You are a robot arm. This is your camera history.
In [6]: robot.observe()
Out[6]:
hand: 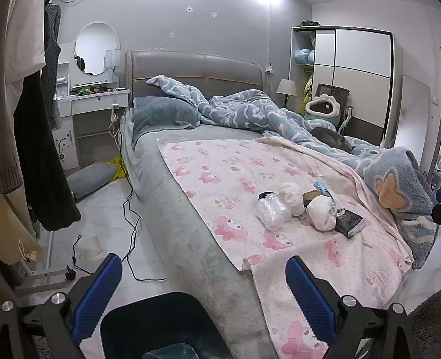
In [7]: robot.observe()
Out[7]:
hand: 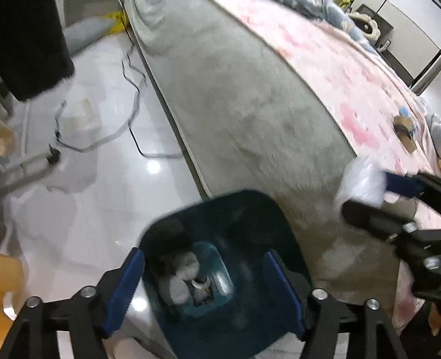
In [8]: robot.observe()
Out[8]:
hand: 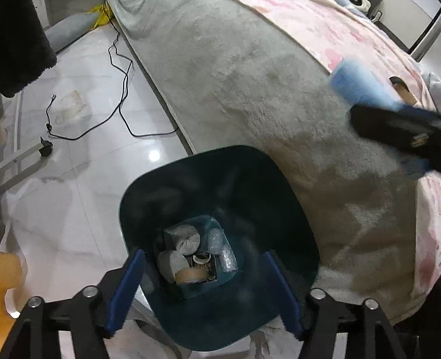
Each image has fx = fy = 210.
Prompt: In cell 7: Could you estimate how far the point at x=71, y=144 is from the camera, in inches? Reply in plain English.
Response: 20.7 inches, roughly.

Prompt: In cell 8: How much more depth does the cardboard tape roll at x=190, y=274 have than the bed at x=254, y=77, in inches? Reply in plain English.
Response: Just about 6.1 inches.

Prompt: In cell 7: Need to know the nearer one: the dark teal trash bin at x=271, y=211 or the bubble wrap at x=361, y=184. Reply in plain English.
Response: The bubble wrap is the nearer one.

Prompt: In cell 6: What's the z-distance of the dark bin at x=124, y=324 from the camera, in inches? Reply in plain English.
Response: I'd estimate 13.2 inches.

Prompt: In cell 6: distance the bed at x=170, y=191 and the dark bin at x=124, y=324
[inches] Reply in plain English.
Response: Roughly 14.3 inches.

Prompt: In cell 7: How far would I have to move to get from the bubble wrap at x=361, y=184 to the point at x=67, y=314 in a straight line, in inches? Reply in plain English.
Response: I'd say 7.2 inches.

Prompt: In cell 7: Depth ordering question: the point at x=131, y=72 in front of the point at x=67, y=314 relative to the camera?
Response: No

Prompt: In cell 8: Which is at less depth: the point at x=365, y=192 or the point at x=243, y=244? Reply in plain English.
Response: The point at x=365, y=192 is nearer.

